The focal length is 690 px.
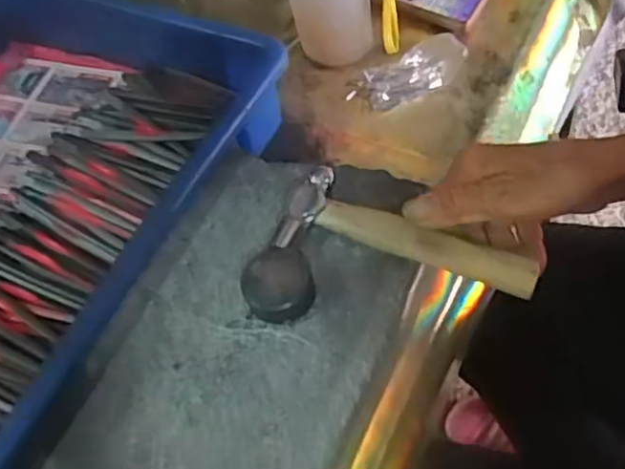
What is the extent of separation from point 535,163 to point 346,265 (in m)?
0.12

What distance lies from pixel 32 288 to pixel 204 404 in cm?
14.5

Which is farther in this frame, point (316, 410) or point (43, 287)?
point (43, 287)

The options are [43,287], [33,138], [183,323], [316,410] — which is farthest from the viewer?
[33,138]

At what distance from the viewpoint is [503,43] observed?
55.6 cm

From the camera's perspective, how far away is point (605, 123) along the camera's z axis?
1.15m

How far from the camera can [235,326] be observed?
393 mm

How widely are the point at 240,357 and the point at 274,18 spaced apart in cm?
32.8

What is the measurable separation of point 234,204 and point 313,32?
0.590 feet

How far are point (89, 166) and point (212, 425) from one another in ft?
0.70

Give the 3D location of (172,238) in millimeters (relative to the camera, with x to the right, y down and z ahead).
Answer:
(-81, 2, 432)

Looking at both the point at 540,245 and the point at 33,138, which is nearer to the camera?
the point at 540,245

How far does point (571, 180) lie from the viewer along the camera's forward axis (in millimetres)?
339

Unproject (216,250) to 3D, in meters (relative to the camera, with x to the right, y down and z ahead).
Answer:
(-0.054, 0.009, 0.423)

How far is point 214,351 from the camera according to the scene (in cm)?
38.7

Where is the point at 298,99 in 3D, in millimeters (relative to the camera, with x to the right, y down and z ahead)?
(-8, -106, 546)

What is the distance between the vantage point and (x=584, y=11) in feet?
1.88

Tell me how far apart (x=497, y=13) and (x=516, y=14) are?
0.02 m

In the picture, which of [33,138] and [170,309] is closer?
[170,309]

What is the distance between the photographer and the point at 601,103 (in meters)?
1.15

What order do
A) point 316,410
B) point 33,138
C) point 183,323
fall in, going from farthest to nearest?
point 33,138 > point 183,323 > point 316,410

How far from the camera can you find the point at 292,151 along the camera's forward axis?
521 millimetres

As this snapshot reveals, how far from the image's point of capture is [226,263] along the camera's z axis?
41.5 centimetres
